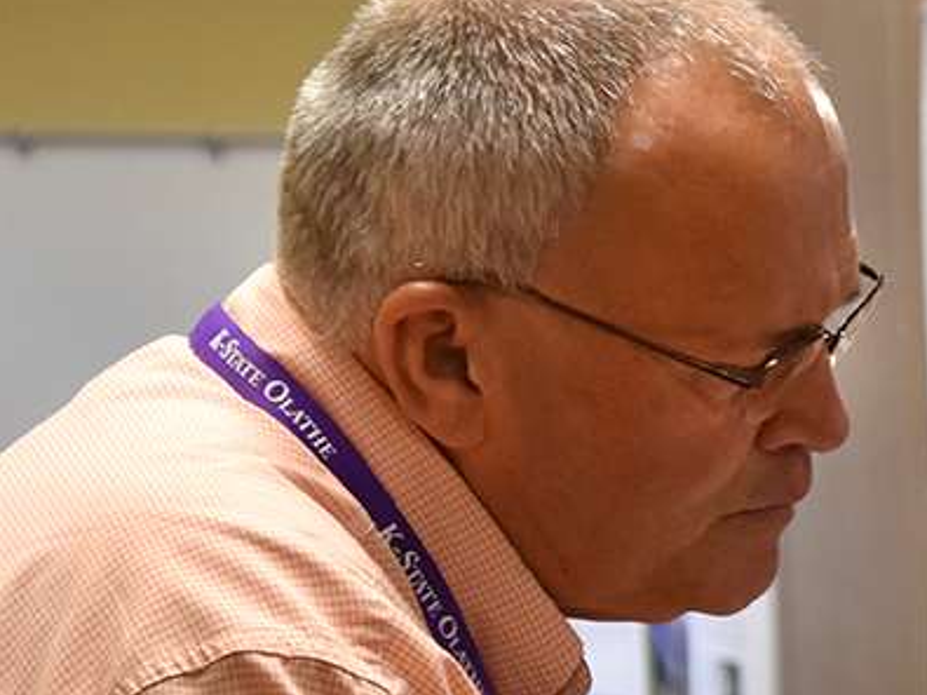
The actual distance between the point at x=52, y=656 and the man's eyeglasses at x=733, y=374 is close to 0.26 m.
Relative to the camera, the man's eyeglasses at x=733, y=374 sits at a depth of 1.22 m.
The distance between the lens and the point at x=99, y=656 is 1.08 m.
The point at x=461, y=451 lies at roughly 1.21 m from the camera.
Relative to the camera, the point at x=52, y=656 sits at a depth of 1.09 m.
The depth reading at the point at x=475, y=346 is 1.19 m.
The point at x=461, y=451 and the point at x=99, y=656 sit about 0.17 m from each other.
